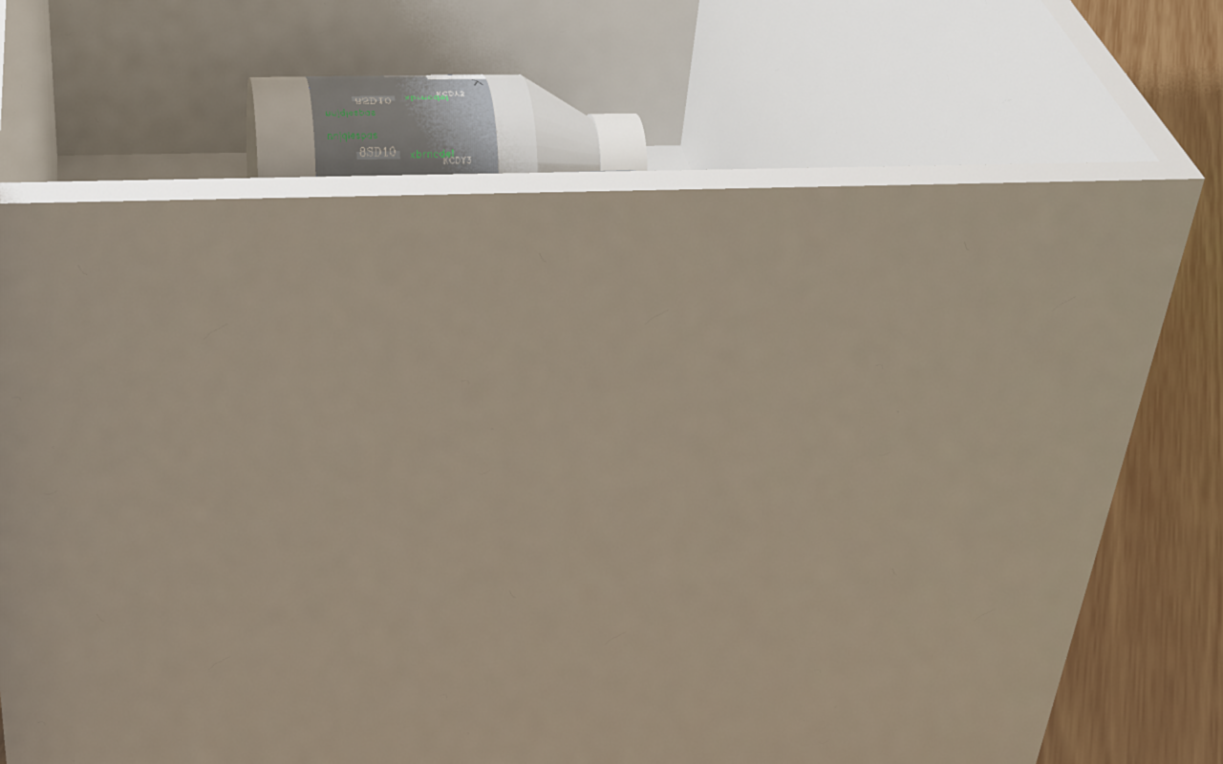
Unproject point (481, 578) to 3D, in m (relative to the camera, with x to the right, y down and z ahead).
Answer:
(-0.023, 0.035, 0.399)

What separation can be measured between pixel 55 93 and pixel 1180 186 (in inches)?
14.91

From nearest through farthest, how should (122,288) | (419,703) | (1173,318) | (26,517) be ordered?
(122,288) < (26,517) < (419,703) < (1173,318)

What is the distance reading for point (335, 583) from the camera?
0.393 meters

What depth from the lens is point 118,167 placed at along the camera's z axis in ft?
2.172

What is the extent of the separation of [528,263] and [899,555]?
99 mm

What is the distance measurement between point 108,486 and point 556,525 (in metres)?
0.077

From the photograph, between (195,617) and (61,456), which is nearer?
(61,456)

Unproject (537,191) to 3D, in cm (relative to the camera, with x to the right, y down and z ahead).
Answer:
(-1.2, -3.0, 35.3)

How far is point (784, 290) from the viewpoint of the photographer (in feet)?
1.226

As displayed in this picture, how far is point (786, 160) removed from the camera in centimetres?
59.2

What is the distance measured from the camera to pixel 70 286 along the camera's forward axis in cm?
34.7

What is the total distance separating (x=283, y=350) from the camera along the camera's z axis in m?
0.362

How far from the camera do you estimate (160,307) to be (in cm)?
35.2

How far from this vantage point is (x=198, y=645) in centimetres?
39.5

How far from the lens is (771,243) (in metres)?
0.367

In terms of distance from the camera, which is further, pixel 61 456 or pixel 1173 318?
pixel 1173 318

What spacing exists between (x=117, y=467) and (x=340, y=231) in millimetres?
57

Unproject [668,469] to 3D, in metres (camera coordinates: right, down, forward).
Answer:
(0.010, 0.015, 0.392)

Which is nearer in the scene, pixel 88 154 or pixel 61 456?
pixel 61 456

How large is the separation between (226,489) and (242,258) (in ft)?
0.151

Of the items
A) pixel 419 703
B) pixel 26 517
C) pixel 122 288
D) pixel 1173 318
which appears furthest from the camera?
pixel 1173 318

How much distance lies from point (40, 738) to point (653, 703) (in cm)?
11.2
